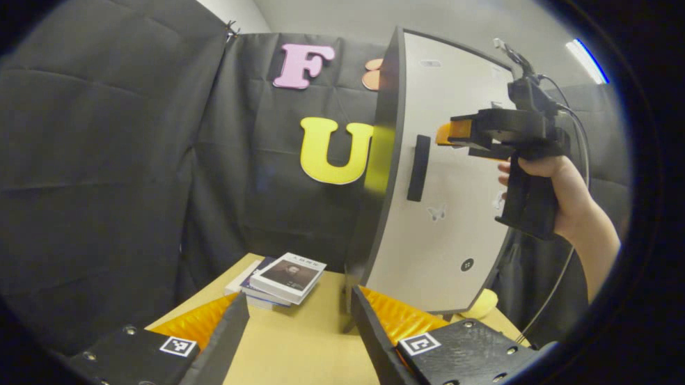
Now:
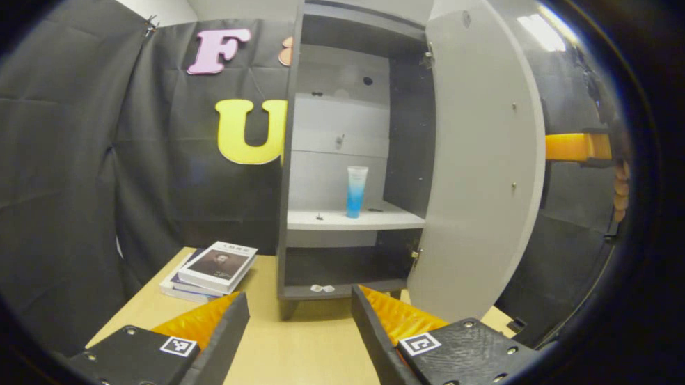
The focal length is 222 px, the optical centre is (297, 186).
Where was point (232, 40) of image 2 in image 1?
[316, 57]
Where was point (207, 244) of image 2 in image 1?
[276, 253]
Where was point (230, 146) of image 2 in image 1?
[312, 163]
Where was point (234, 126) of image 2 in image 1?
[318, 144]
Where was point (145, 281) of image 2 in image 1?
[203, 282]
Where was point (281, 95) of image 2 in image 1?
[365, 119]
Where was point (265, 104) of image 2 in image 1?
[349, 126]
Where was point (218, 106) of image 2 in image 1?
[303, 122]
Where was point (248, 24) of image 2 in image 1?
[330, 41]
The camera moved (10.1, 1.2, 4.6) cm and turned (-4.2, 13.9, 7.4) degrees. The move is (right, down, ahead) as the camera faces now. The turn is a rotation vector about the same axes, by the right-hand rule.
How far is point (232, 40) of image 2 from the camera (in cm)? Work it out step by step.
In image 1: (316, 57)
Lens distortion: too large to triangulate
Depth ≈ 87.5 cm
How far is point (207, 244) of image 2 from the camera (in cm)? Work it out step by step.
In image 1: (276, 253)
Lens distortion: too large to triangulate
Depth ≈ 92.9 cm
